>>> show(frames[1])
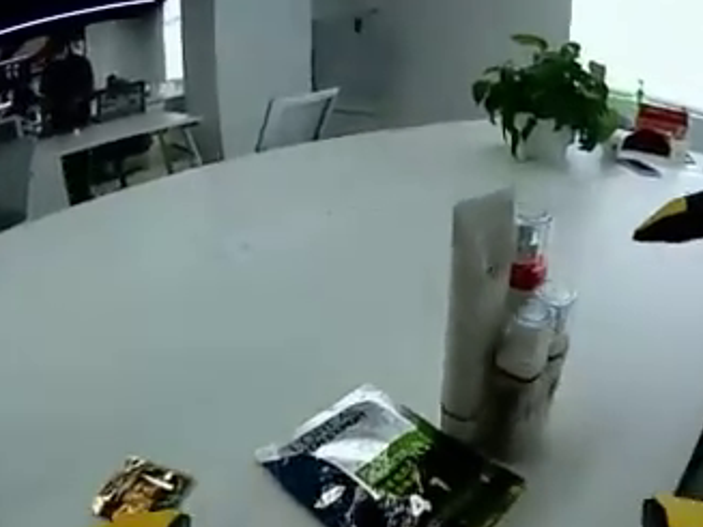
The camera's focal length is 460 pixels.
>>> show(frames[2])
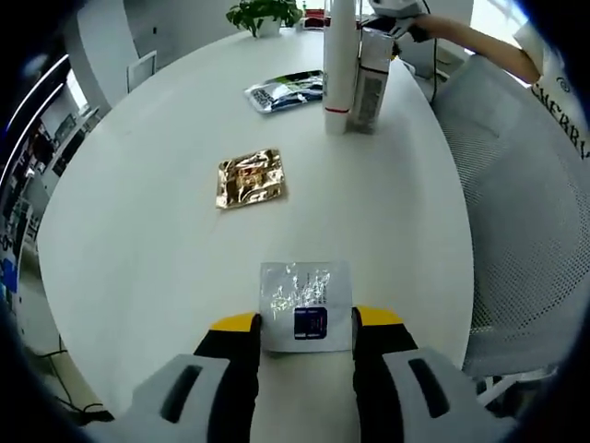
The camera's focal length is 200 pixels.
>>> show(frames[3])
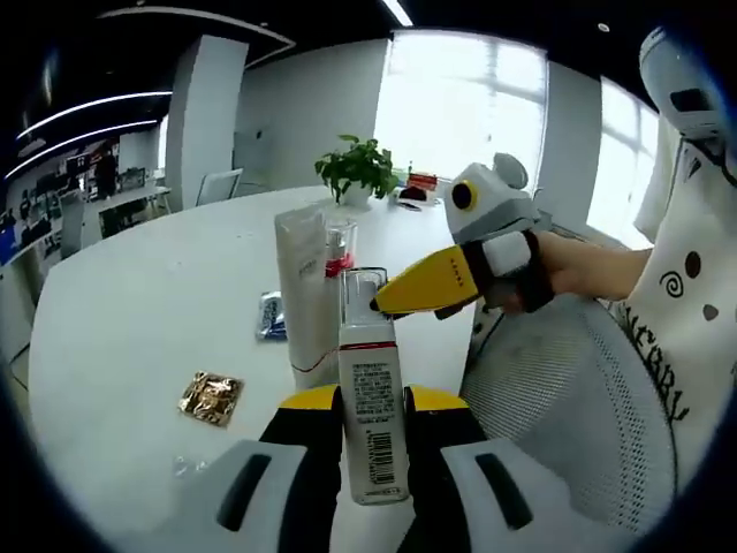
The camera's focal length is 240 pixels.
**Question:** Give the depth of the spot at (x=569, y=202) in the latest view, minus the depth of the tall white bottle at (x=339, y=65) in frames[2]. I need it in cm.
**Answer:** 163.8

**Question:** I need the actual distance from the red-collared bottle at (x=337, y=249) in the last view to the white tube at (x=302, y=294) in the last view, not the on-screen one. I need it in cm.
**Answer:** 6.1

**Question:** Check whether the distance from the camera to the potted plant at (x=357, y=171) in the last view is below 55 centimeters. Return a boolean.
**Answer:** false

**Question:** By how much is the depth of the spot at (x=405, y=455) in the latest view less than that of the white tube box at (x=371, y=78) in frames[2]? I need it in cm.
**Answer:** 4.7

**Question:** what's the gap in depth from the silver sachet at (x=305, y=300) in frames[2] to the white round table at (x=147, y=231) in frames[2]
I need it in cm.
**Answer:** 3.5

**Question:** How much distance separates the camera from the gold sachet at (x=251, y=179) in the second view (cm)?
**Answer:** 17.5

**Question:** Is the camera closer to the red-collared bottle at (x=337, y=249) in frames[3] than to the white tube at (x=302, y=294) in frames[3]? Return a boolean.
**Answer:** false

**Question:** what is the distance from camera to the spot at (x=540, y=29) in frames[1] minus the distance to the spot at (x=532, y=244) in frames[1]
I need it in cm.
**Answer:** 198.9

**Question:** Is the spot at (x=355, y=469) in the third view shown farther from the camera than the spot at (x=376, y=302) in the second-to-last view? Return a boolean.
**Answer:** false

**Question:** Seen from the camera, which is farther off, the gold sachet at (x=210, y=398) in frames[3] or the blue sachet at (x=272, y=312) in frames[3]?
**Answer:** blue sachet

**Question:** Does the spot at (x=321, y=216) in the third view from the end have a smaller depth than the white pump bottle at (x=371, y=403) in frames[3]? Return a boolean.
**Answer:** false

